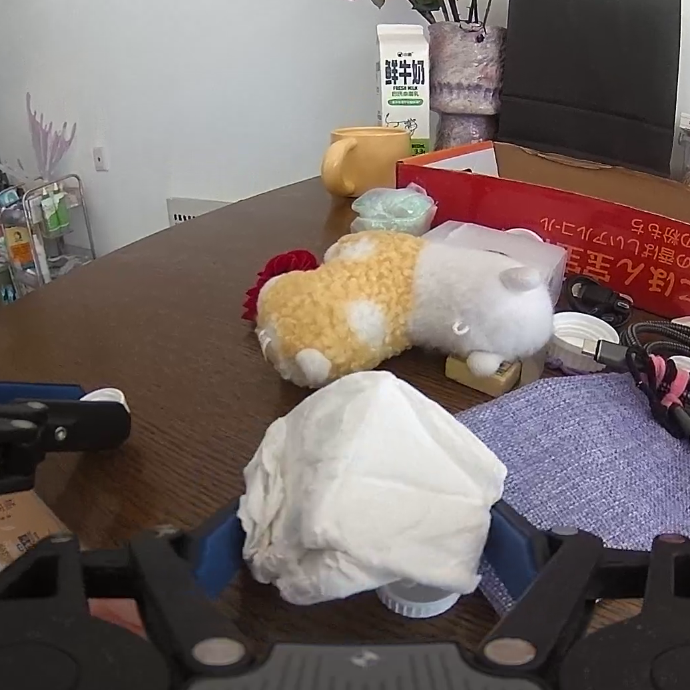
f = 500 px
larger camera distance the red cardboard box at column 682, row 250 or the lilac cloth pouch at column 585, row 454: the red cardboard box
width (the white tissue at column 371, row 490): 67 mm
the white tissue at column 371, row 490 depth from viewpoint: 111 mm
